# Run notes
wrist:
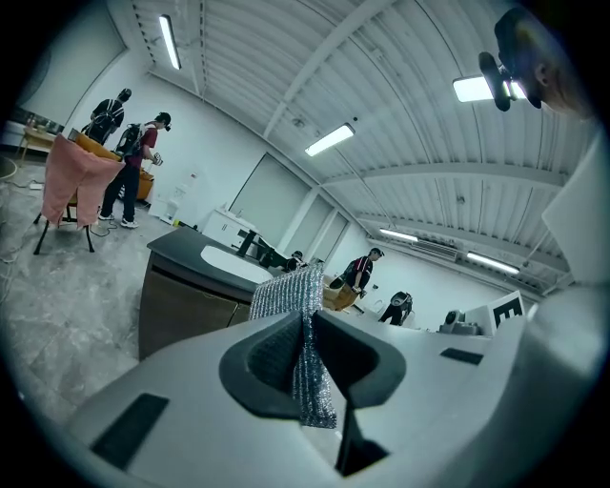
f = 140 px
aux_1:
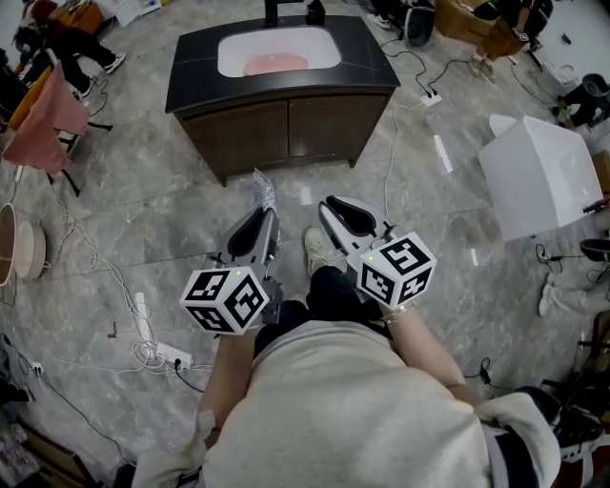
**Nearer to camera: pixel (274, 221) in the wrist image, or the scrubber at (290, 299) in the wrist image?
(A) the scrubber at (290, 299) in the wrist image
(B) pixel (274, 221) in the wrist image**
(A) the scrubber at (290, 299) in the wrist image

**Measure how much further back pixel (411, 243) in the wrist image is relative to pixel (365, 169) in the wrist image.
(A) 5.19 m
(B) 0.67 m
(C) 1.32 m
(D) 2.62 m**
(C) 1.32 m

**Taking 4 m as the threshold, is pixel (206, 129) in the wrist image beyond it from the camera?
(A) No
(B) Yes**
(A) No

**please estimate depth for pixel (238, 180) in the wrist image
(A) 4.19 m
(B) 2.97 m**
(B) 2.97 m

